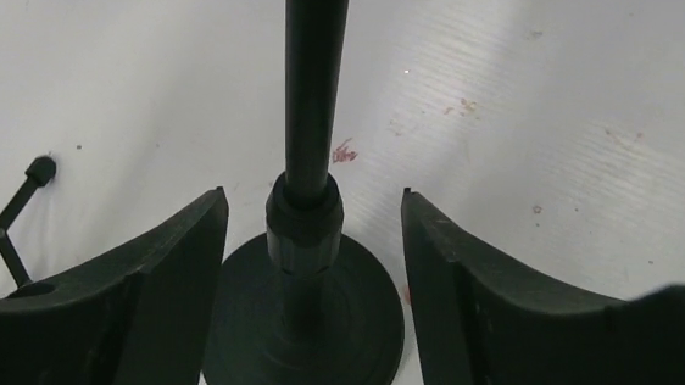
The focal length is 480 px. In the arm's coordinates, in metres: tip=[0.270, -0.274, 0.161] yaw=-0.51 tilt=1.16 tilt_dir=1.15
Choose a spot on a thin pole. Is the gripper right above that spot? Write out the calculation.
Thin pole: pixel (319, 29)
Spot straight below the gripper: (315, 205)
Gap right in the image ≈ 0.015 m
Gap up in the image ≈ 0.028 m
Image right, in the arm's axes = (cos(yaw), sin(yaw)) = (cos(-0.51), sin(-0.51)) = (0.873, -0.488)
Image up, in the arm's axes = (-sin(yaw), cos(yaw)) = (0.488, 0.873)
Move = gap right × image right + gap up × image up = 0.015 × (0.873, -0.488) + 0.028 × (0.488, 0.873) = (0.027, 0.017) m
Target = tip + move = (0.270, -0.274) + (0.027, 0.017) = (0.297, -0.257) m
Distance to move = √(0.027² + 0.017²) = 0.032 m
Lined up (within 0.02 m)? 0.032 ≥ 0.02, so no
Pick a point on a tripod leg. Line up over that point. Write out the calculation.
Tripod leg: pixel (3, 230)
Spot straight below the gripper: (315, 205)
Gap right in the image ≈ -0.222 m
Gap up in the image ≈ 0.005 m (measured in the arm's xy plane; from this camera angle, the point appears below the landing spot)
Image right, in the arm's axes = (cos(yaw), sin(yaw)) = (cos(-0.51), sin(-0.51)) = (0.873, -0.488)
Image up, in the arm's axes = (-sin(yaw), cos(yaw)) = (0.488, 0.873)
Move = gap right × image right + gap up × image up = -0.222 × (0.873, -0.488) + 0.005 × (0.488, 0.873) = (-0.191, 0.113) m
Target = tip + move = (0.270, -0.274) + (-0.191, 0.113) = (0.079, -0.161) m
Distance to move = √((-0.191)² + 0.113²) = 0.222 m
Lined up before moving (within 0.02 m)? 0.222 ≥ 0.02, so no
